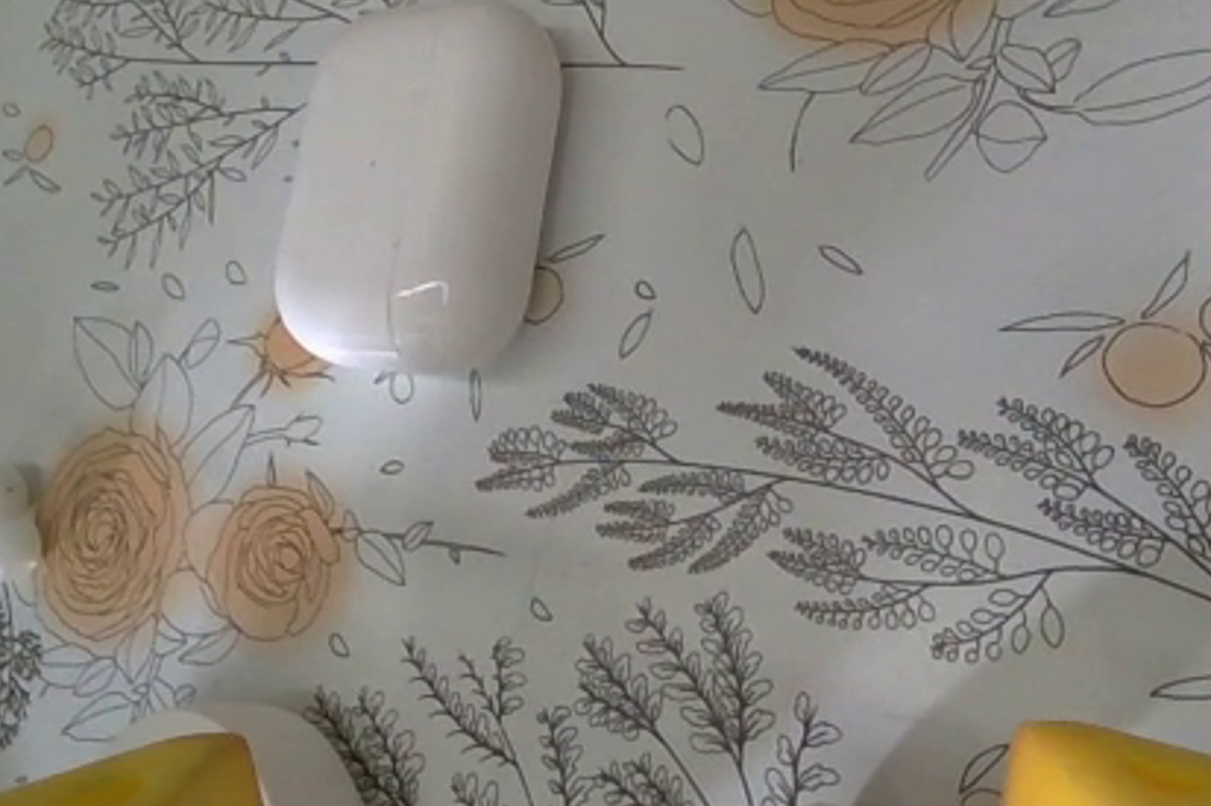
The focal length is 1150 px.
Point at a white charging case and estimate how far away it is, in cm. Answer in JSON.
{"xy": [429, 124], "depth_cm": 17.2}
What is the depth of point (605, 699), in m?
0.164
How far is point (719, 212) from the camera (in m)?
0.172
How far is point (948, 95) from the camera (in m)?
0.160
